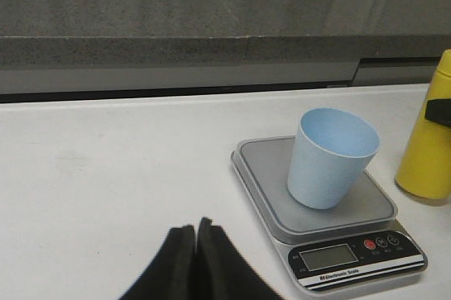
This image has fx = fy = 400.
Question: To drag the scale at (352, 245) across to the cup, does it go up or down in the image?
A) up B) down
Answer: A

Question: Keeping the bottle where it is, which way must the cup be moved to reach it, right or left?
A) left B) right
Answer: B

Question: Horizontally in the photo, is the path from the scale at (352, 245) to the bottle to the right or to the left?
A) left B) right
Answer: B

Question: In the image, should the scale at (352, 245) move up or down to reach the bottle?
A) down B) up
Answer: B

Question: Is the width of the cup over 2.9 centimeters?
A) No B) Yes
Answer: B

